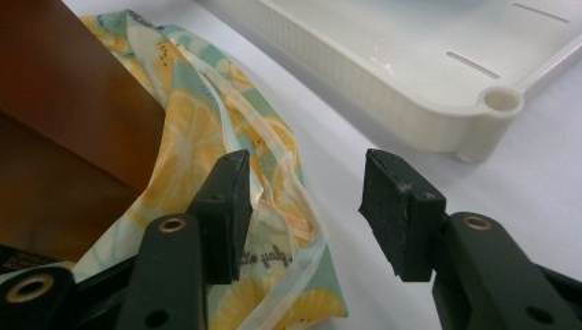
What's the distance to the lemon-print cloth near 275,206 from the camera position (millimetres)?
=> The lemon-print cloth near 275,206 sits about 114 millimetres away.
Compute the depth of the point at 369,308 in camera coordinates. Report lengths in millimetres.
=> About 126 millimetres from the camera.
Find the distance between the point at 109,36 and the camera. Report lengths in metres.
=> Around 0.175 metres.
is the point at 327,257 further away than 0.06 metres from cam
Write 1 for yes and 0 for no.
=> 1
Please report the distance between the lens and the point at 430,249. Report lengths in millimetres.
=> Close to 72 millimetres.
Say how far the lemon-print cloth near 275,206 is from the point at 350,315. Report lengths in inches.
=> I get 2.3 inches.
